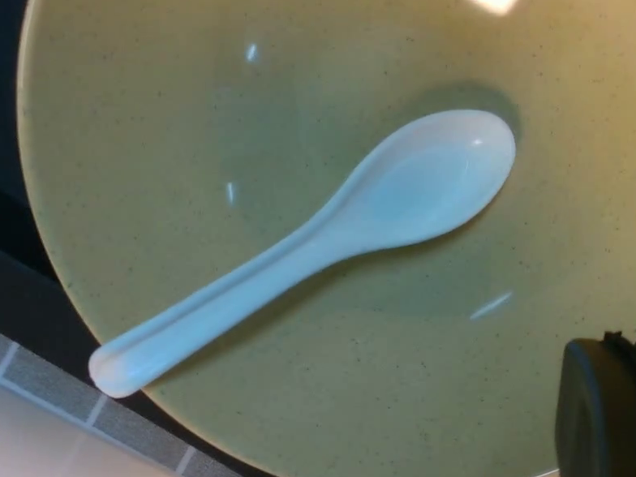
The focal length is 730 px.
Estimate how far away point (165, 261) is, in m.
0.23
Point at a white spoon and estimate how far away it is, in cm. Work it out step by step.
Pixel: (349, 226)
Endpoints: (104, 394), (507, 125)
Size in the image = √((507 − 104)² + (394 − 125)²) = 485 px
Real size ≈ 15.8 cm
Depth = focal length × real size / size in the image = 730 × 15.8 / 485 = 23.8 cm
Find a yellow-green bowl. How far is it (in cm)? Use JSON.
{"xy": [235, 31], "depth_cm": 24.7}
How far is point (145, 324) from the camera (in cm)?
20.9
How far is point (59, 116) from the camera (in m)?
0.21
